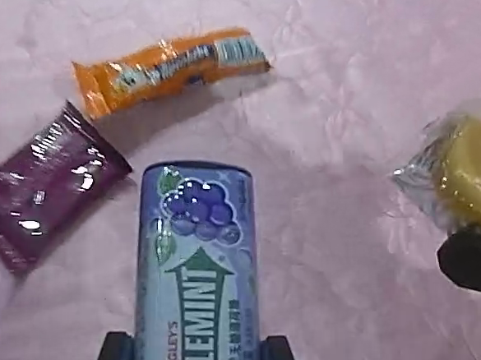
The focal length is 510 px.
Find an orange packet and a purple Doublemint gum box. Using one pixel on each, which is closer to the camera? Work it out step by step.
Orange packet: pixel (173, 67), depth ~ 25.1 cm
Purple Doublemint gum box: pixel (196, 322), depth ~ 11.2 cm
Depths: 11.2 < 25.1
Closer to the camera: purple Doublemint gum box
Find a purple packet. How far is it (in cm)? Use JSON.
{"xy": [46, 191], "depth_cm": 23.3}
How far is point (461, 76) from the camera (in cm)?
29.5
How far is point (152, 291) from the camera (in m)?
0.117
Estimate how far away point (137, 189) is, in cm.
24.3
